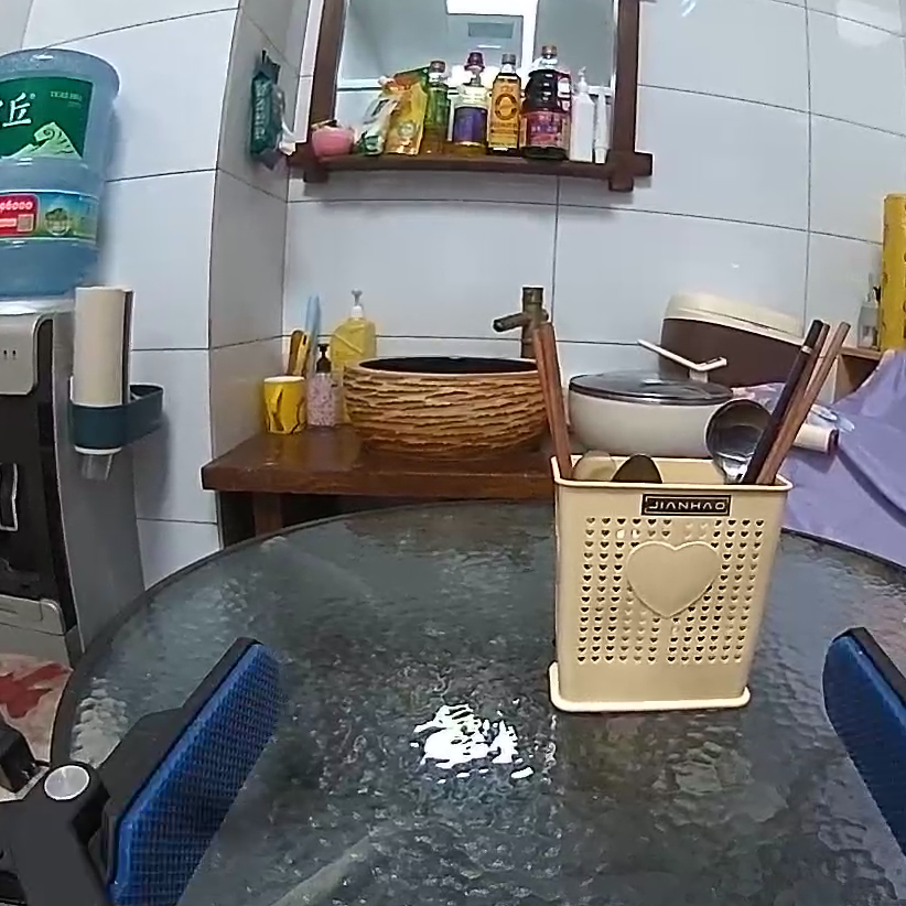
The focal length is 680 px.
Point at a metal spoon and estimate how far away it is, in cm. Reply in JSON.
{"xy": [742, 421], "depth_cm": 43.5}
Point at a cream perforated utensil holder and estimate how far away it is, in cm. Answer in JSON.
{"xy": [662, 570], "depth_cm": 39.5}
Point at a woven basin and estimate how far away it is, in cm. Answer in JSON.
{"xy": [435, 406], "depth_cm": 103.2}
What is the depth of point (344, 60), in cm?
130.2
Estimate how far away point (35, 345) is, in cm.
70.1
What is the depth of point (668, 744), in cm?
38.3
